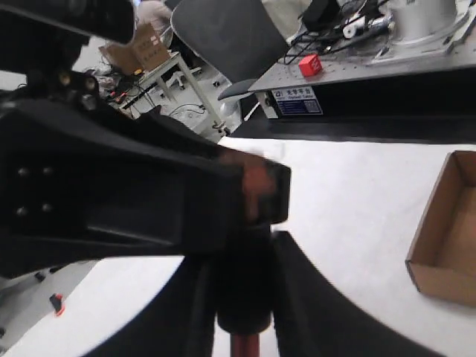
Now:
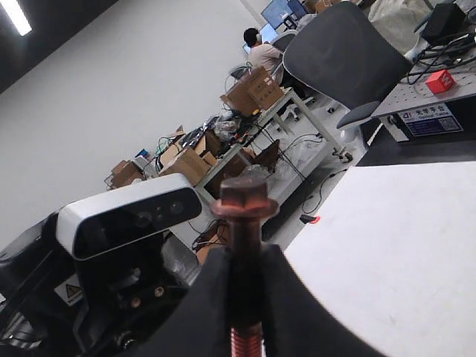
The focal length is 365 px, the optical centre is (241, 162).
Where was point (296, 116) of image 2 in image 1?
[181, 84]
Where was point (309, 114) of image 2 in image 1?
[195, 84]
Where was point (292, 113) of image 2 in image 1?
[178, 81]
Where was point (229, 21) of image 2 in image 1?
out of view
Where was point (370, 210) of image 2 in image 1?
hidden
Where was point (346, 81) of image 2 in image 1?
[232, 55]
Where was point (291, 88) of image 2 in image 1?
[178, 53]
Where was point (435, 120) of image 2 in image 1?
[301, 102]
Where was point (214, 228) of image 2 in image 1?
hidden
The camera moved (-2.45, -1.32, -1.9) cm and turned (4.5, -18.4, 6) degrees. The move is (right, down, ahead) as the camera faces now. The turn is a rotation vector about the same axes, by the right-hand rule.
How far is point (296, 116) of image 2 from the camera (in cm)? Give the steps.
Same point in image 1: (181, 84)
Lens distortion: small
Corrected for the turn = (181, 84) rotated by (-4.5, 18.4, -6) degrees = (293, 114)
Shift in x = 293 - 296 = -3 px, too small to triangulate
Depth ≈ 358.5 cm
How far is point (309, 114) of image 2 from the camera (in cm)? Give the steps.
Same point in image 1: (195, 84)
Lens distortion: small
Corrected for the turn = (195, 84) rotated by (-4.5, 18.4, -6) degrees = (307, 112)
Shift in x = 307 - 309 = -2 px, too small to triangulate
Depth ≈ 247.3 cm
